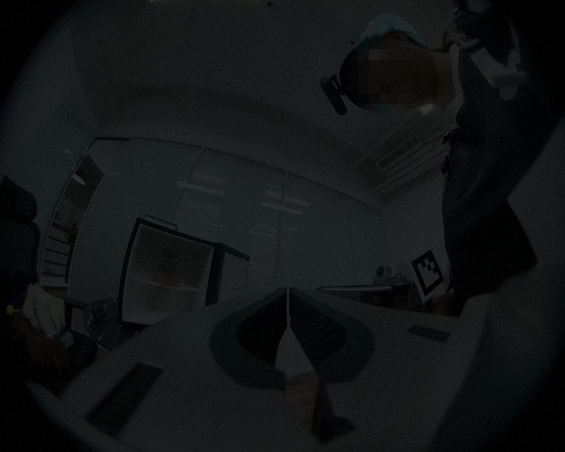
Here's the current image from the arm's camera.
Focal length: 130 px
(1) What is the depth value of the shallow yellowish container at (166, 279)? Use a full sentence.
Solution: From the lens, the shallow yellowish container at (166, 279) is about 1.6 ft away.
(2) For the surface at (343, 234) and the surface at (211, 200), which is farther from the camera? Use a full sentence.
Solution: Looking at the surface at (343, 234) and the surface at (211, 200), the one further back is the surface at (343, 234).
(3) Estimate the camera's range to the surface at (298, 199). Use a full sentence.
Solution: The camera is separated from the surface at (298, 199) by 5.5 ft.
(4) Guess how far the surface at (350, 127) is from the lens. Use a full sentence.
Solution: The z-distance from the camera to the surface at (350, 127) is 6.2 ft.
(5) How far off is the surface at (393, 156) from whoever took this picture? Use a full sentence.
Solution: The camera depth at the surface at (393, 156) is 6.1 ft.
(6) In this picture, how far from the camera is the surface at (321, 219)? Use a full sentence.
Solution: Measured from the camera, the surface at (321, 219) is 5.7 ft away.
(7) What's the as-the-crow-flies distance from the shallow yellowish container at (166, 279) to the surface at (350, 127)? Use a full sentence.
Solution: The distance from the shallow yellowish container at (166, 279) to the surface at (350, 127) is 9.7 ft.
